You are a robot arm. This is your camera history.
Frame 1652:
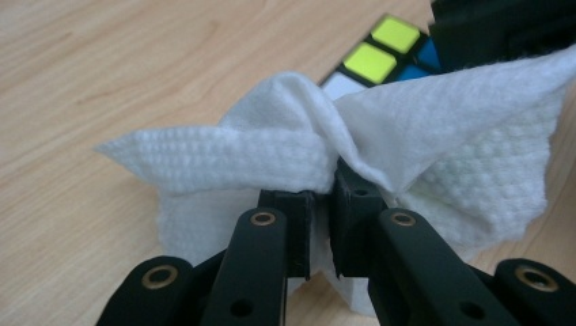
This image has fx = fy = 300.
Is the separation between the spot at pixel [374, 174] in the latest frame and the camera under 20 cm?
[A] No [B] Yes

[B]

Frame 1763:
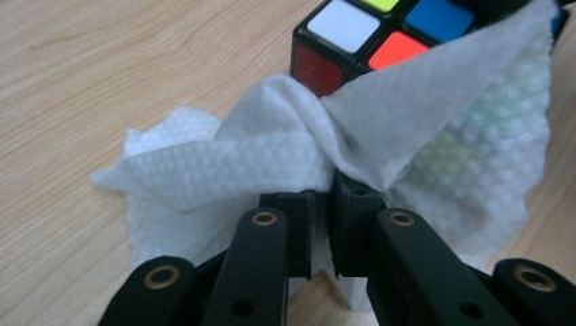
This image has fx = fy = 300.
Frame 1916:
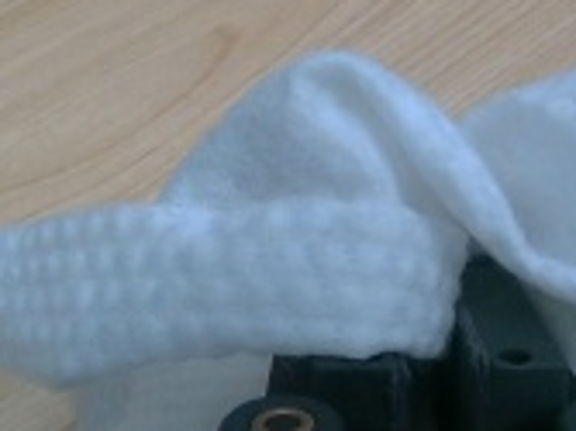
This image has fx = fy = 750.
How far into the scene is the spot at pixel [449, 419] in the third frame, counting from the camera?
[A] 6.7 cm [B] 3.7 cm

[A]

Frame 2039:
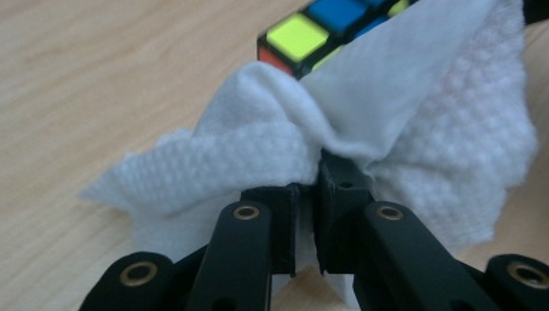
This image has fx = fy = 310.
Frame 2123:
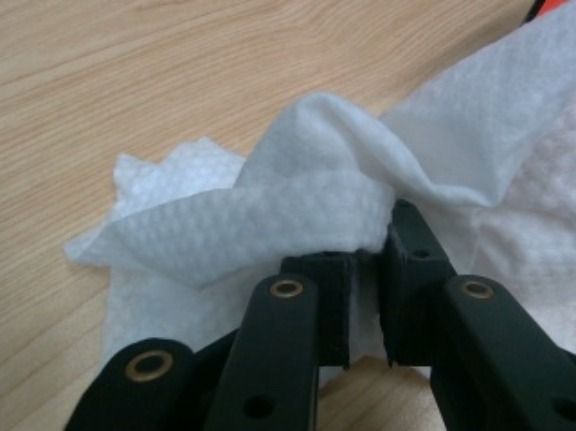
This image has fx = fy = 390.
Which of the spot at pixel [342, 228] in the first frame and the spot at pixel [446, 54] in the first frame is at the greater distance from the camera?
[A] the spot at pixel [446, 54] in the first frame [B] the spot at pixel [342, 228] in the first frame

[A]

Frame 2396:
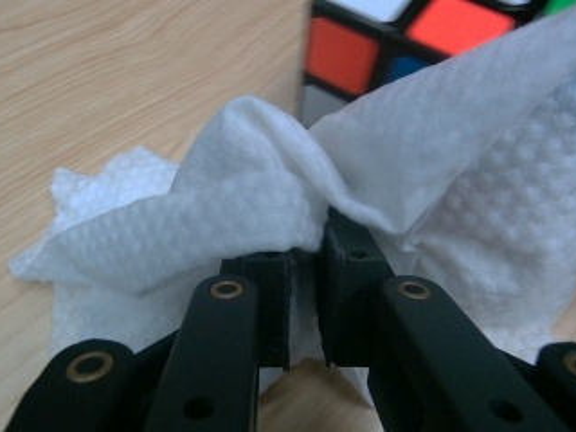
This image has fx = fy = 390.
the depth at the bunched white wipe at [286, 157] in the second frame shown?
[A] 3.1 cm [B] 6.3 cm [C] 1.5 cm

[B]

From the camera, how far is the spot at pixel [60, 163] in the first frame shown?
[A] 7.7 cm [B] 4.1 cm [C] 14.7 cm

[C]

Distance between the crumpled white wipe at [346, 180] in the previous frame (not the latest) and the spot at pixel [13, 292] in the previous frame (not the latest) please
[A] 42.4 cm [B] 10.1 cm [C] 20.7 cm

[B]

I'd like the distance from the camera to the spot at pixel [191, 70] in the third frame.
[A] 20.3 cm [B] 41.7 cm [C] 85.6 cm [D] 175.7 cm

[A]

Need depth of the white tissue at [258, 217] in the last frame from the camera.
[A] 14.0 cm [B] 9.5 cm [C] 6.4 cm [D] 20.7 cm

[C]

